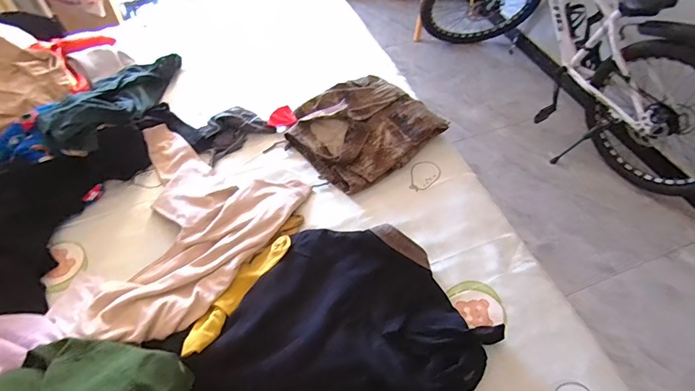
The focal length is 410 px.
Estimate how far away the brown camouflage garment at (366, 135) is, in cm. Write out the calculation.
Endpoints: (322, 178), (416, 99)
Physical size ≈ 34.9 cm
Size in the image = √((416 − 322)² + (178 − 99)²) = 123 px
Depth = focal length × physical size ÷ size in the image = 410 × 34.9 ÷ 123 = 116.3 cm
